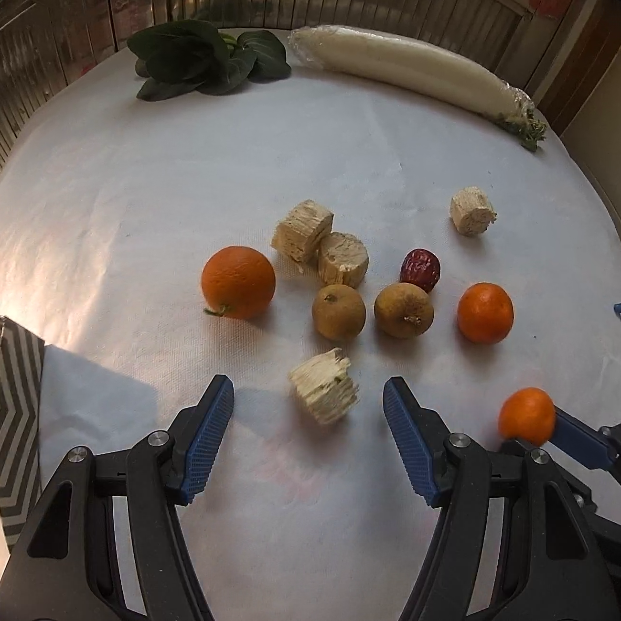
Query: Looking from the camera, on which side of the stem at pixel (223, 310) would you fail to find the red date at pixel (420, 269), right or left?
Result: left
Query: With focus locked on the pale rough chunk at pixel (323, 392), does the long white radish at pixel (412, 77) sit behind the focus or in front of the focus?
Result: behind the focus
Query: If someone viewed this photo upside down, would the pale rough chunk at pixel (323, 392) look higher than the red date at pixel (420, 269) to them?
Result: yes
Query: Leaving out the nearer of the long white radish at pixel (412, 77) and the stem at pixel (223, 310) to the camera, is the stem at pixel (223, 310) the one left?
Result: no
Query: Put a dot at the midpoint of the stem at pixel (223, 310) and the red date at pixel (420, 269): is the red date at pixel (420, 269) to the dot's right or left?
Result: right
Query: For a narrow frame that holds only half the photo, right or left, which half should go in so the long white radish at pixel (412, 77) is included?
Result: right
